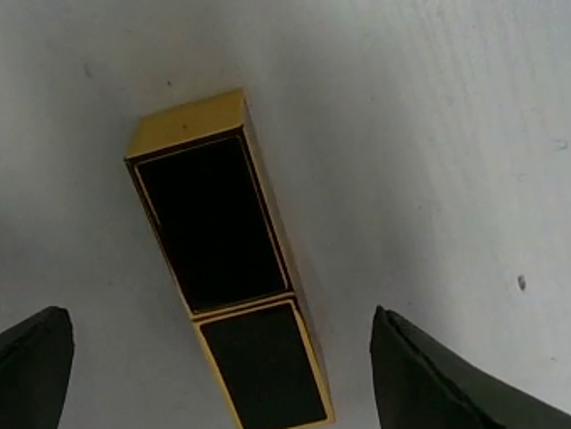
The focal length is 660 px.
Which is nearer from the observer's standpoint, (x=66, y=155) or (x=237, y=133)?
(x=237, y=133)

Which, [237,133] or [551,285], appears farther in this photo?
[551,285]

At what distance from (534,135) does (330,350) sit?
7.0cm

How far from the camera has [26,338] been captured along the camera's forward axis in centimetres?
11.7

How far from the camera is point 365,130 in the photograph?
0.140 m

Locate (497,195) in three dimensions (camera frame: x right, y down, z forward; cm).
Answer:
(4.7, -0.4, 14.9)

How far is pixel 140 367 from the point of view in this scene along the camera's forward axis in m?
0.165

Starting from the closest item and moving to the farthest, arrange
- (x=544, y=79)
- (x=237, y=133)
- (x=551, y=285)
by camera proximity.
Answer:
1. (x=237, y=133)
2. (x=544, y=79)
3. (x=551, y=285)

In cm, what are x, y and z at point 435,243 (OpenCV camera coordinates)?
(3.4, 0.7, 15.3)

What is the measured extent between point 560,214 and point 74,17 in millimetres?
112

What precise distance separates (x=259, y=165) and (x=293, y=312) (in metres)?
0.030

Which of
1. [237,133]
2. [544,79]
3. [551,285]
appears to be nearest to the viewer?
[237,133]

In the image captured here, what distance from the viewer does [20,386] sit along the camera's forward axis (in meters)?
0.111

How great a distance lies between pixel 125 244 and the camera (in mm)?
148

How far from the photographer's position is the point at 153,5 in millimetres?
125

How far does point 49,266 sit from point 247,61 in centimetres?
6.6

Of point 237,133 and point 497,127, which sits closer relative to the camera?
point 237,133

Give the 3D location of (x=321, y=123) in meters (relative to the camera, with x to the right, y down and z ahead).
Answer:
(0.007, -0.019, 0.138)

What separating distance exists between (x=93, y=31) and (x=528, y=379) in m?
0.137

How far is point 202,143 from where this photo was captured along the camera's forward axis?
11.6cm

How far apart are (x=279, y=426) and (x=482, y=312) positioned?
58 mm

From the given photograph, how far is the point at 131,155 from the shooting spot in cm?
11.6

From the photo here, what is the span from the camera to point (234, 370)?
0.457 feet
